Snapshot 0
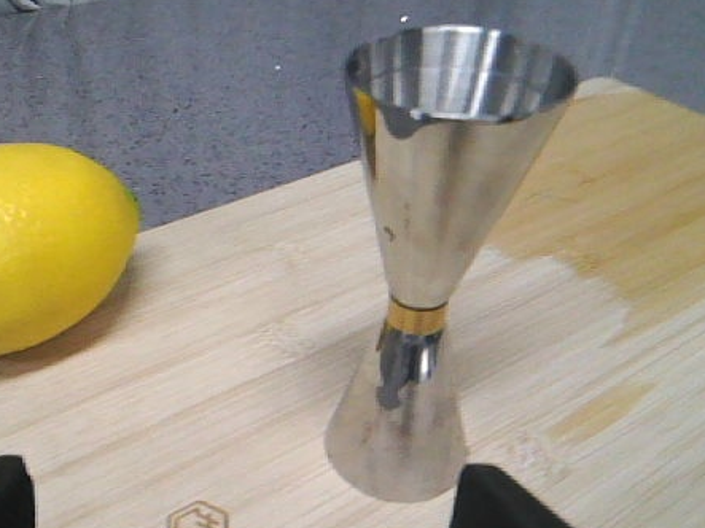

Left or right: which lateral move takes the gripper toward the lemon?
left
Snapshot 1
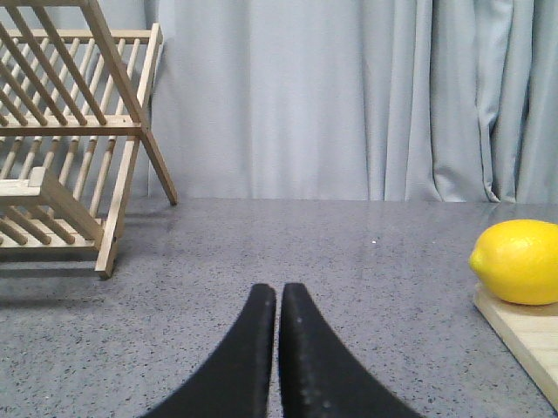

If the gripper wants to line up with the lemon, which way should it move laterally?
right
